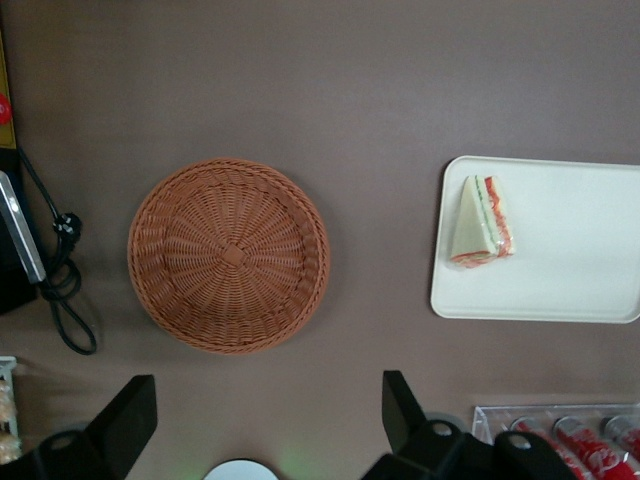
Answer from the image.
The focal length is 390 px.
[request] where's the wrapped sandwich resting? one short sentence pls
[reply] The sandwich is on the white rectangular tray.
[request] Quick one: depth of the sandwich at (x=482, y=222)?
[reply] It's about 22.6 inches away.
[request] Which of the reddish-brown woven basket at (x=229, y=255) or point (x=598, y=421) is the shorter distance from the camera?
[reply] The reddish-brown woven basket at (x=229, y=255), it seems.
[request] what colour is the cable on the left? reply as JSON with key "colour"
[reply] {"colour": "black"}
[request] What is the distance between the reddish-brown woven basket at (x=229, y=255) and the cream tray at (x=570, y=260), measured point to point?
[reply] Roughly 22.2 inches.
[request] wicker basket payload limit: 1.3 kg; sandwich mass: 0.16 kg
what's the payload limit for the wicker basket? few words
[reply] 1.3 kg
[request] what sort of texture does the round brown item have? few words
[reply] woven wicker, radiating from the centre
